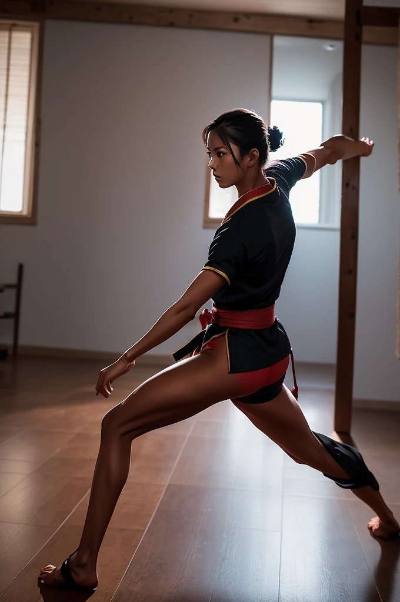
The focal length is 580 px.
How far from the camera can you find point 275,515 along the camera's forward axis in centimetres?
203

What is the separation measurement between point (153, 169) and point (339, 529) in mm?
4044

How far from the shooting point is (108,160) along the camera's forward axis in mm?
5363

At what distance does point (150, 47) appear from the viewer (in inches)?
209

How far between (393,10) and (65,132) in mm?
3207

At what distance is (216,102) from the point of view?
17.4ft

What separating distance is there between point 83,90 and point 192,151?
1.17 m

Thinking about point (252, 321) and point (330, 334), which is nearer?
point (252, 321)

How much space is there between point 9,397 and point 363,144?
2624 millimetres

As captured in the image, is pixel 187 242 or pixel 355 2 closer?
pixel 355 2

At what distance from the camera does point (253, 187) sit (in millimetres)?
1494

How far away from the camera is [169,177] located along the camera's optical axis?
17.5 ft

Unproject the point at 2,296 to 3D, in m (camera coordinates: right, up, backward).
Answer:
(-1.87, 0.04, -5.46)

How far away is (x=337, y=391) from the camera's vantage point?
3.23 meters

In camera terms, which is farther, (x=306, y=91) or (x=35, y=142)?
(x=306, y=91)

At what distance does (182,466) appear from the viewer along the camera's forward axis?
252cm

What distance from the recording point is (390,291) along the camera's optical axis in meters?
3.80

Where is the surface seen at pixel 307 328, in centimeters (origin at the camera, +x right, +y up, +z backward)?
(102, -27, -548)

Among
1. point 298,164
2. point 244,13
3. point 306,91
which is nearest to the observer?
point 298,164

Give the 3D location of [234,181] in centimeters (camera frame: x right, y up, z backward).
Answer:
(9, 30, -146)

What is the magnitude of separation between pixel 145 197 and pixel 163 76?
3.67 ft

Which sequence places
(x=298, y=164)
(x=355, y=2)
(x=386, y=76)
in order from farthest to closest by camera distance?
(x=386, y=76) > (x=355, y=2) > (x=298, y=164)

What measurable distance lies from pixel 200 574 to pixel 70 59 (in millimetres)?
4965
